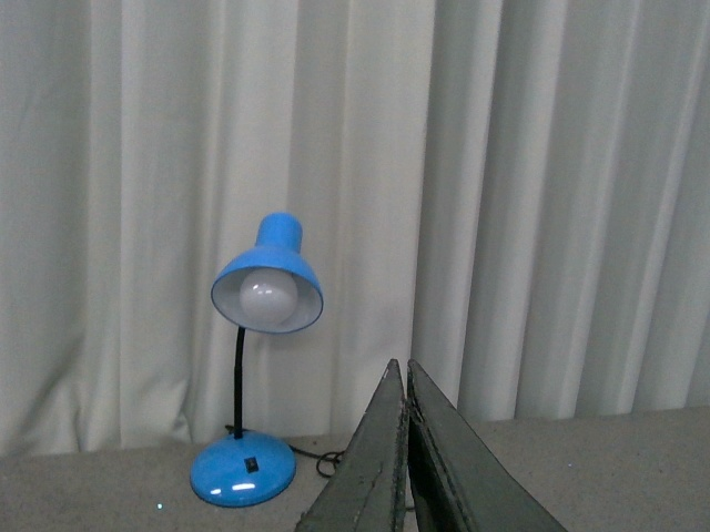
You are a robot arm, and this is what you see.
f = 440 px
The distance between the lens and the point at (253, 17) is 0.543 meters.
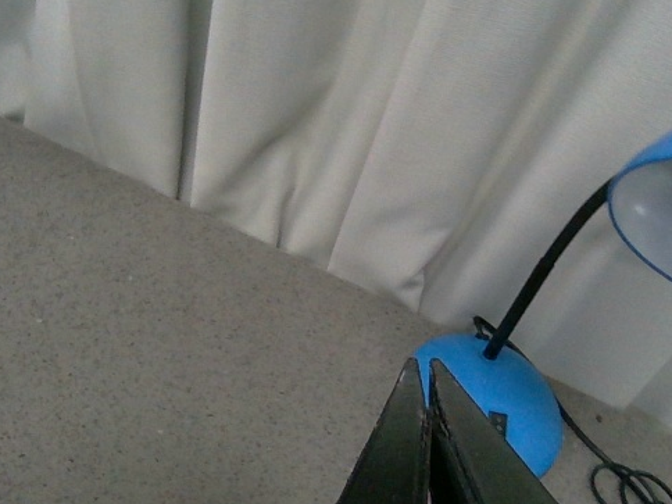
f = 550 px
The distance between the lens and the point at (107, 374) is 0.415 meters.
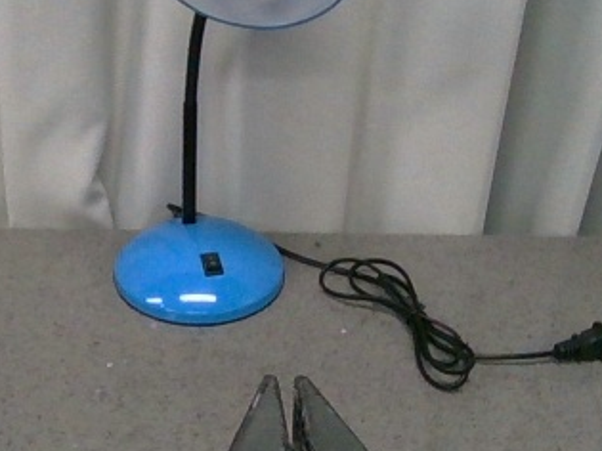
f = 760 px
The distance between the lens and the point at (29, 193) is 0.648 meters.
